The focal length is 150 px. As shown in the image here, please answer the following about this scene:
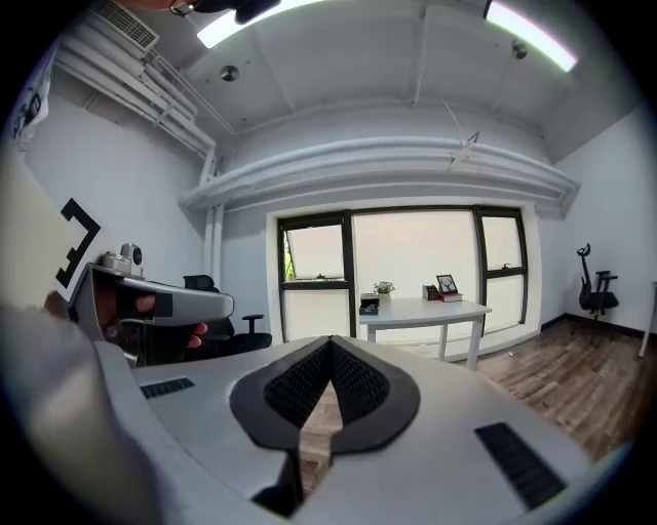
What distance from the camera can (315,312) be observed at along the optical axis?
6.307 ft

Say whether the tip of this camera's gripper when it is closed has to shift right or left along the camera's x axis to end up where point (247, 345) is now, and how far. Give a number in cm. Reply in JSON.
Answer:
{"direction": "left", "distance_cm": 72.4}

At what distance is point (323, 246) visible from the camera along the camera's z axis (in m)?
2.04

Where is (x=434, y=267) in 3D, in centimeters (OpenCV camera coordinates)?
(123.9, 7.0, 164.5)

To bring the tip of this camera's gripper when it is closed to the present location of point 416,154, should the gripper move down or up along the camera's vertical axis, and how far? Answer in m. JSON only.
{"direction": "up", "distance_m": 0.983}

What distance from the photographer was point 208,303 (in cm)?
11.2

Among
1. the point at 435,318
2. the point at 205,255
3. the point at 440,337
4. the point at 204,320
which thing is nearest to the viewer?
the point at 204,320

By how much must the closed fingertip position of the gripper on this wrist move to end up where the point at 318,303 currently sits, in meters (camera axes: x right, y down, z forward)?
(-0.143, 0.476, 1.811)

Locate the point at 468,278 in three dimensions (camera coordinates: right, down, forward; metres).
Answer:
(1.709, 0.212, 1.543)

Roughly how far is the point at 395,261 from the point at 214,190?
220.1cm

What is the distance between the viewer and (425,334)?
159.8 cm

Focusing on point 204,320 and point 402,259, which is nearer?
point 204,320

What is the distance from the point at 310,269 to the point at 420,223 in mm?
1552

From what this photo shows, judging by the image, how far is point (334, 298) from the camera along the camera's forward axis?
6.170 ft

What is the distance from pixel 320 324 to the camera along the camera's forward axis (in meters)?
1.91

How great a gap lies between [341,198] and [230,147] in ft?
6.58

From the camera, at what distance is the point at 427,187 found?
138.6cm

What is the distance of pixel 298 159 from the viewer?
3.683 feet

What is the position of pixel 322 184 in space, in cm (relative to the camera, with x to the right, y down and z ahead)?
(-8.6, -85.7, 161.1)

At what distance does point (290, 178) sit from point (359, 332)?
1.88 metres

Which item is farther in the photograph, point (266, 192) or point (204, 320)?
point (266, 192)

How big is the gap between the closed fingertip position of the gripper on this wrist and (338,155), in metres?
1.38

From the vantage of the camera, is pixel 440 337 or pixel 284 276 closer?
pixel 440 337

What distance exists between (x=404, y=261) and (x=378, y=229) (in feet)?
1.65

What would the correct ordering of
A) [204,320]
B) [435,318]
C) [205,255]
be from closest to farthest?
[204,320]
[435,318]
[205,255]

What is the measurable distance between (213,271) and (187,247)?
56.5 centimetres

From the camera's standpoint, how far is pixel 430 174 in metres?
1.38
